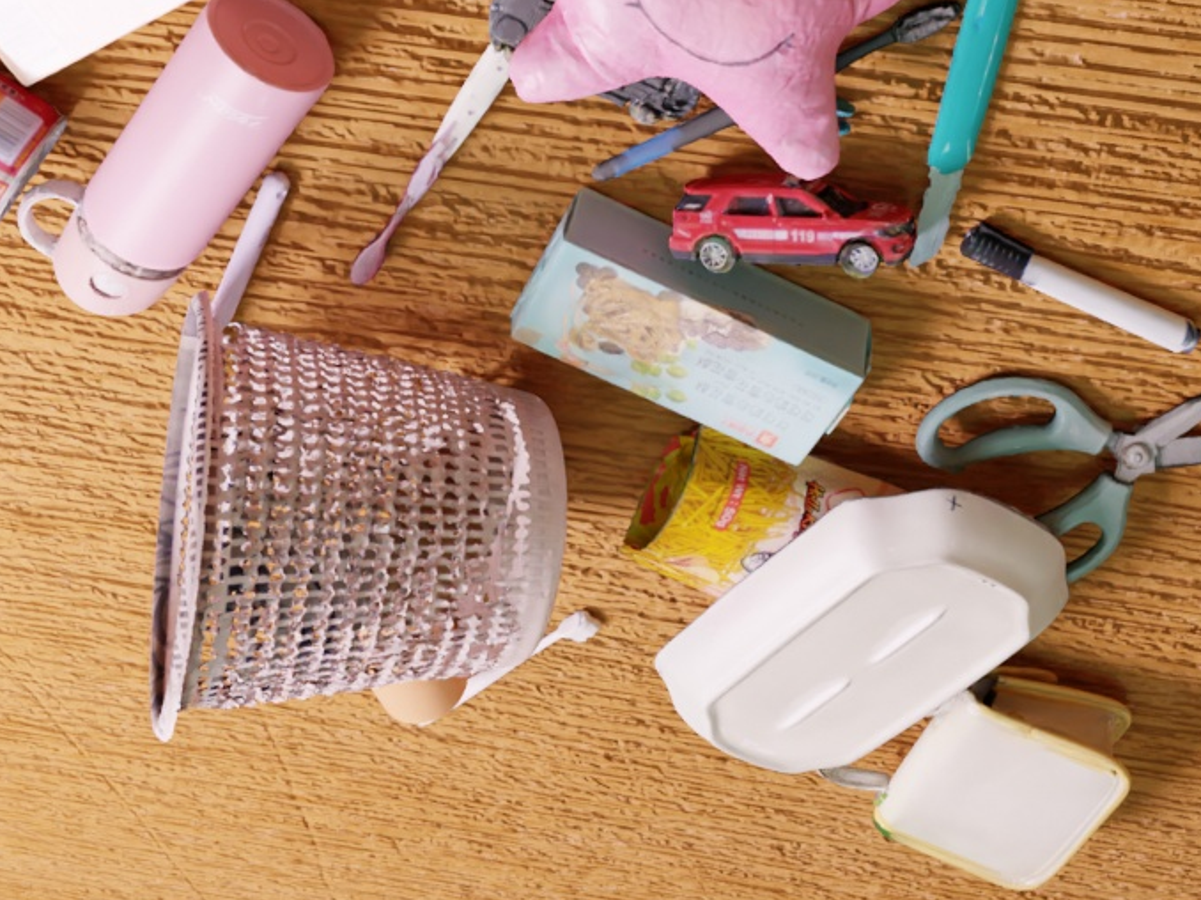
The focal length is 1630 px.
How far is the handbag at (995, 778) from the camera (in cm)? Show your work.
Edge pixels: (888, 839), (1125, 705)
Physical size ~ 17.3 cm
Size in the image = sqrt((1125 - 888)**2 + (839 - 705)**2) = 272 px
Depth = focal length * physical size / size in the image = 1630 * 17.3 / 272 = 103.7 cm
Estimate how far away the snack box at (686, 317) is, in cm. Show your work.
Edge pixels: (539, 258), (850, 404)
Physical size ~ 17.7 cm
Size in the image = sqrt((850 - 539)**2 + (404 - 258)**2) = 344 px
Depth = focal length * physical size / size in the image = 1630 * 17.7 / 344 = 83.9 cm
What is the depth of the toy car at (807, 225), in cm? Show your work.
Edge pixels: (672, 220), (915, 228)
Physical size ~ 11.8 cm
Size in the image = sqrt((915 - 672)**2 + (228 - 220)**2) = 243 px
Depth = focal length * physical size / size in the image = 1630 * 11.8 / 243 = 79.2 cm
